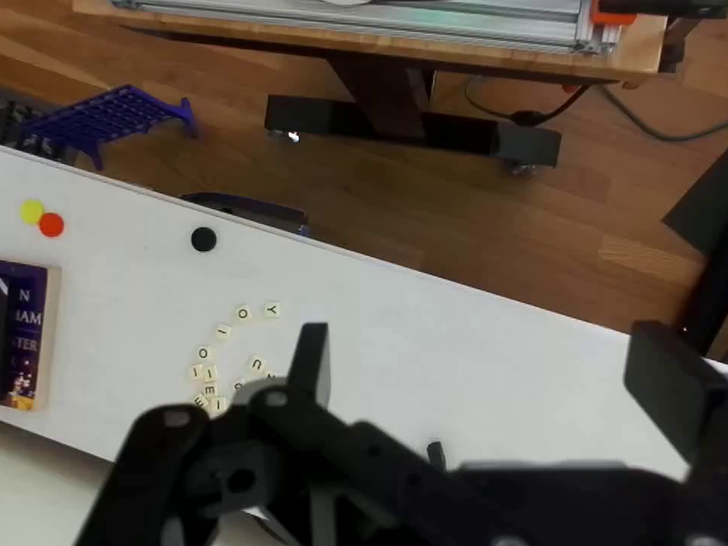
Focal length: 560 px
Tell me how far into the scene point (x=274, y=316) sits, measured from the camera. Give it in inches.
about 27.7 inches
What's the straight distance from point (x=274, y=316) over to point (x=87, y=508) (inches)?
about 13.2 inches
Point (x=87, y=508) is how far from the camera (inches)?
about 27.7 inches
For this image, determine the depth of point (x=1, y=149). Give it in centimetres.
about 77.5 centimetres
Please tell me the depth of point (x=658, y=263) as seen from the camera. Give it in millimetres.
about 1163 millimetres
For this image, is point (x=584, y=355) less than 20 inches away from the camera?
no
